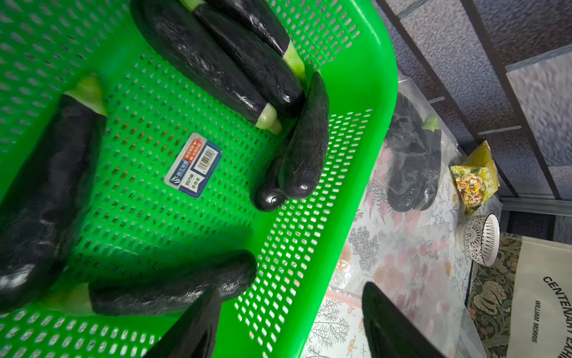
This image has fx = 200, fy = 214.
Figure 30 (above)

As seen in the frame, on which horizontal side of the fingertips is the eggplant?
left
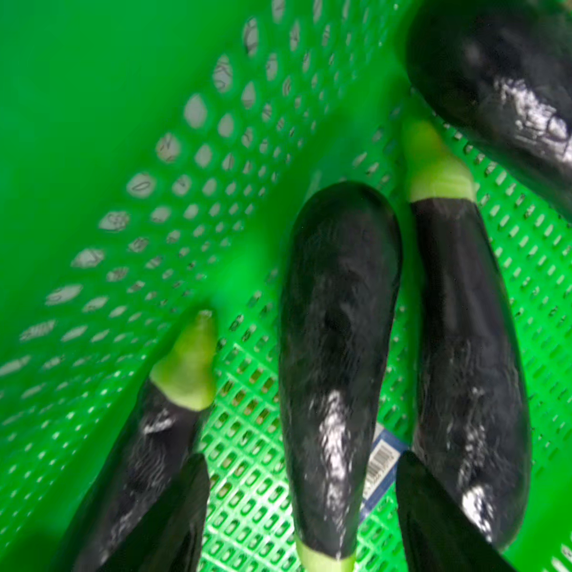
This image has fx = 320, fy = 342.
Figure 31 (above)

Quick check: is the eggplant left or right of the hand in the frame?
right
